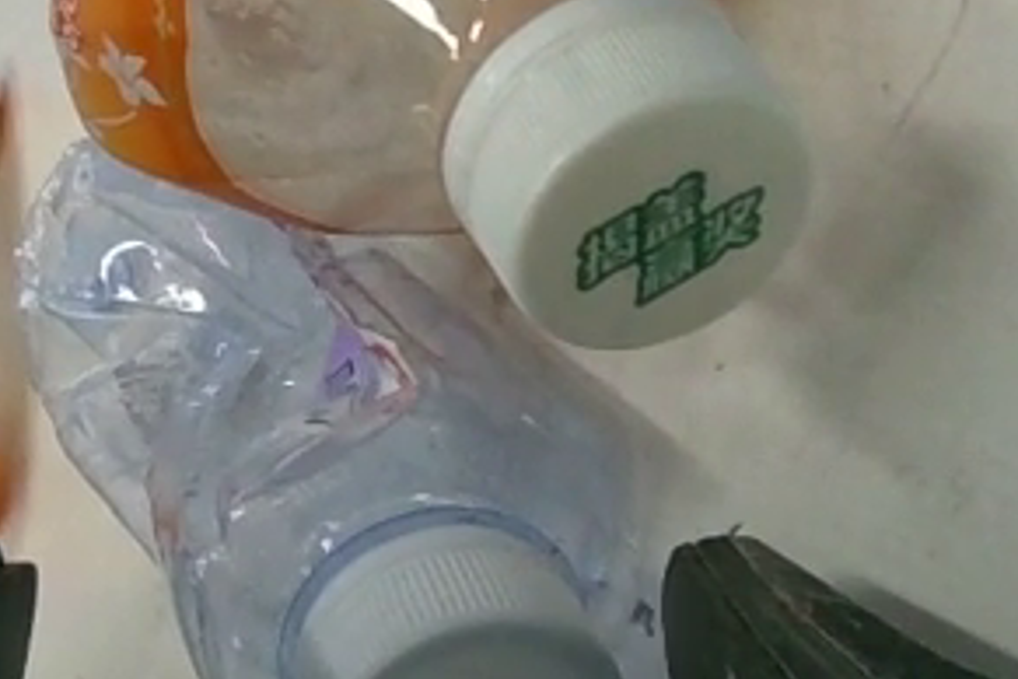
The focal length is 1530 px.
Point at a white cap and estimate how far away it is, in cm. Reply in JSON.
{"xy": [620, 152], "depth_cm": 12.7}
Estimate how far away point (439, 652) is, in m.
0.140
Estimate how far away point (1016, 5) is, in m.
0.145
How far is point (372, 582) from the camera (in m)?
0.146
